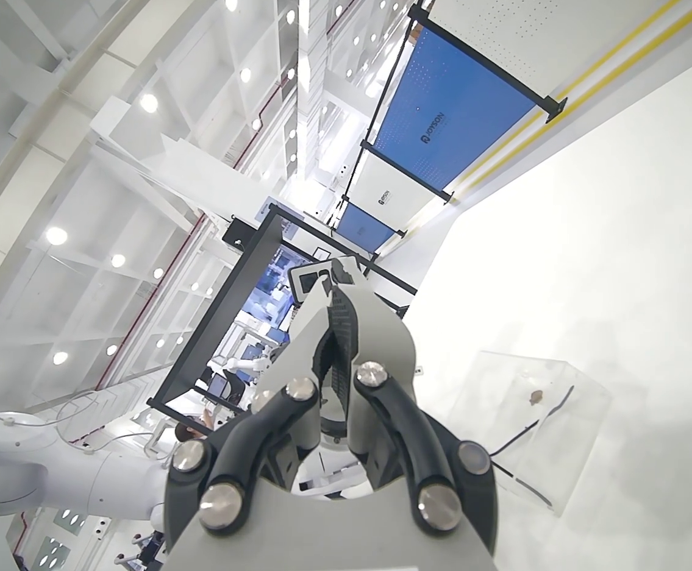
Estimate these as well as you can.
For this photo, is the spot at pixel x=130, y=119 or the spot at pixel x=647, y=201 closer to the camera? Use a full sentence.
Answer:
Of the spot at pixel x=130, y=119 and the spot at pixel x=647, y=201, the lower depth value goes to the spot at pixel x=647, y=201.
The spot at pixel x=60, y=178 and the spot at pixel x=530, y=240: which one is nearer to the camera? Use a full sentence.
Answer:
Of the spot at pixel x=60, y=178 and the spot at pixel x=530, y=240, the one in front from the camera's view is the spot at pixel x=530, y=240.
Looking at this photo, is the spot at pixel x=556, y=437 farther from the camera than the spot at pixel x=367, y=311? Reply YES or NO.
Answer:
YES
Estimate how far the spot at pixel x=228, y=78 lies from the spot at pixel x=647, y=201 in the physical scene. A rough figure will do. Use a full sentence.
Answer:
A straight line from the spot at pixel x=647, y=201 to the spot at pixel x=228, y=78 would be 451 cm long.
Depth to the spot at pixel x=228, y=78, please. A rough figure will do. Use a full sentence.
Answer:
The camera sees the spot at pixel x=228, y=78 at a depth of 355 cm.
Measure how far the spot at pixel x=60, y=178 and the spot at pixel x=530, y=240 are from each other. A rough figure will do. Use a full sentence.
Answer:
The spot at pixel x=60, y=178 and the spot at pixel x=530, y=240 sit about 292 cm from each other.
